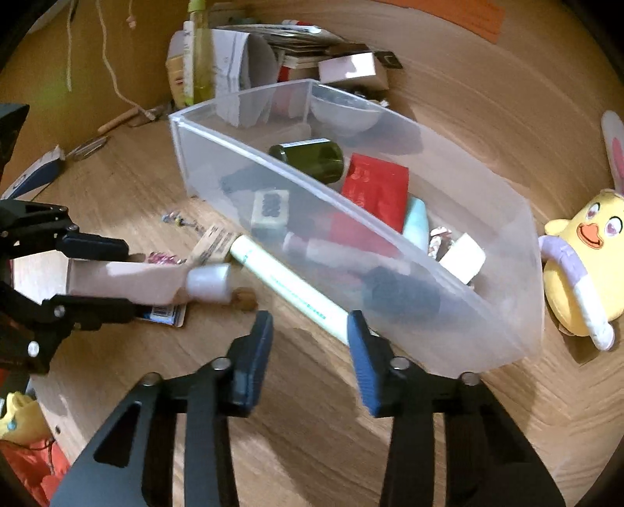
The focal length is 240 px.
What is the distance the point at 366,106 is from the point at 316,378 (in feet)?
0.763

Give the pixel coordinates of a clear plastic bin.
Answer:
[390, 250]

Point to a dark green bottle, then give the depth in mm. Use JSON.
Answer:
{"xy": [308, 158], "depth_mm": 175}

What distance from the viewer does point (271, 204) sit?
126 mm

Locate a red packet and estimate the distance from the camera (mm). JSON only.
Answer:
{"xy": [376, 189], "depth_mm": 188}

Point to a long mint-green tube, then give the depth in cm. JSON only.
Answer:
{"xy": [291, 287], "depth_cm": 14.0}

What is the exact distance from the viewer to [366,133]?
0.711 ft

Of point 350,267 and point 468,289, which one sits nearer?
point 468,289

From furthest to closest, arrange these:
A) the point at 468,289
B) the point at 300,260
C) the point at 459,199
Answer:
the point at 459,199 → the point at 300,260 → the point at 468,289

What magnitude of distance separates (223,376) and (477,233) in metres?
0.247

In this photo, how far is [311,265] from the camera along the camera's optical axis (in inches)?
5.62

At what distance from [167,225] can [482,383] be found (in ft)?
0.715

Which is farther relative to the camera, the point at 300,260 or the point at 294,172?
the point at 300,260

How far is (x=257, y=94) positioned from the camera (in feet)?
0.559

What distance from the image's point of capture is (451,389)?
6.1 centimetres

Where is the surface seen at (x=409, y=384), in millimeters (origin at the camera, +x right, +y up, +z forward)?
(32, -40, 64)

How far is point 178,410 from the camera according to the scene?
0.199 ft

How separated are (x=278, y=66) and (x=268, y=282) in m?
0.268

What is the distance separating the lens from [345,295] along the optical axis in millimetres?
140

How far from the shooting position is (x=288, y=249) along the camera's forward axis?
0.148 metres

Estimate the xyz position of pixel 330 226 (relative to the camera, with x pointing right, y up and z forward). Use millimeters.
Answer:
(10, 14, 107)
